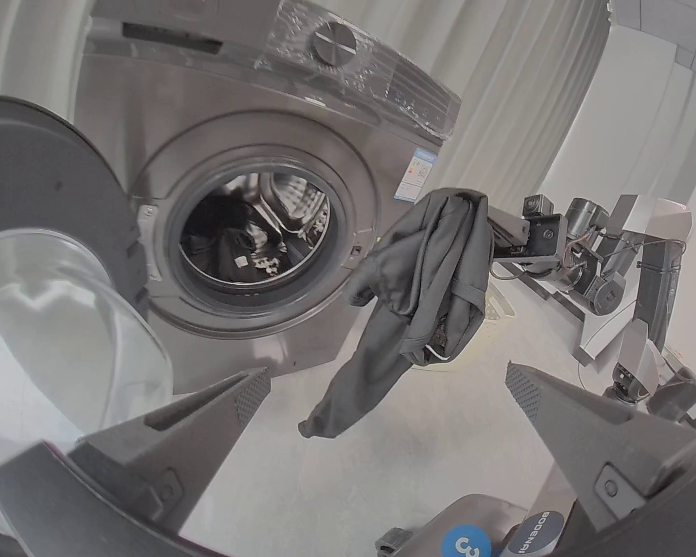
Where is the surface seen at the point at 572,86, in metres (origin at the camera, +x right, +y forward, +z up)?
(1.726, 1.103, 1.456)

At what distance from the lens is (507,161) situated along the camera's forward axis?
1.302 m

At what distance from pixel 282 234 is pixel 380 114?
514 millimetres

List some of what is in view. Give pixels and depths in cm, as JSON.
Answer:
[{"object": "machine", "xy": [248, 163], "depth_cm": 31.2}]

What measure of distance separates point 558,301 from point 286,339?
9.124 feet

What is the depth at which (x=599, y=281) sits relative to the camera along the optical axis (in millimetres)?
245

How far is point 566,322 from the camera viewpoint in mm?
1783

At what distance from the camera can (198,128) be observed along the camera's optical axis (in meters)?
0.252

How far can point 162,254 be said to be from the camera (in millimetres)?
340

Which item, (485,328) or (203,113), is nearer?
(203,113)

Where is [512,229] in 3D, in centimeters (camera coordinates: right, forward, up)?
(17.1, 22.5, 4.8)

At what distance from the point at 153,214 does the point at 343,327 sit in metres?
0.532

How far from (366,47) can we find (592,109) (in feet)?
8.866

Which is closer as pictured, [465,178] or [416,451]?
[416,451]

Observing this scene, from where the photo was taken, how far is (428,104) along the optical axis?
13.76 inches

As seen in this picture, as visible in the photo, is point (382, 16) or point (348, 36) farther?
point (382, 16)

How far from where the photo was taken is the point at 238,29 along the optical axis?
18.2cm

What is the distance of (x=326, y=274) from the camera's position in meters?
0.542
